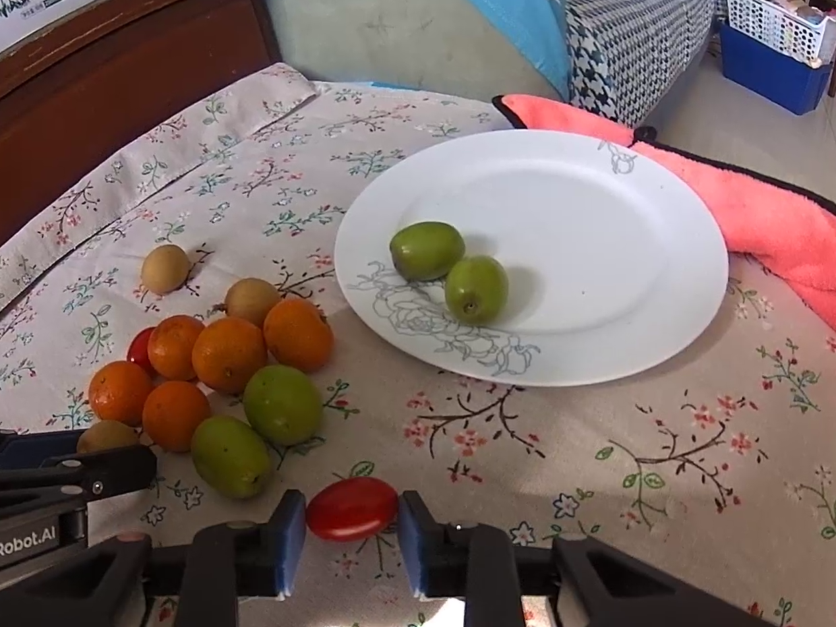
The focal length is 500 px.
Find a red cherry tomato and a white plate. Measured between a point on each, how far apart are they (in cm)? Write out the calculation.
Red cherry tomato: at (354, 513), depth ≈ 13.9 cm
White plate: at (592, 201), depth ≈ 24.4 cm
Offset across the image ≈ 19.4 cm
Depth offset = 24.4 − 13.9 = 10.5 cm
Straight-line distance = √(offset across the image² + depth offset²) = √(19.4² + 10.5²) = 22.1 cm
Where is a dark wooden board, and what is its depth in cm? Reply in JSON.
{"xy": [39, 114], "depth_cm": 31.4}
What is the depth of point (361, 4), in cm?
37.5
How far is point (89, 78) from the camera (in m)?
0.33
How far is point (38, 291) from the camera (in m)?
0.34
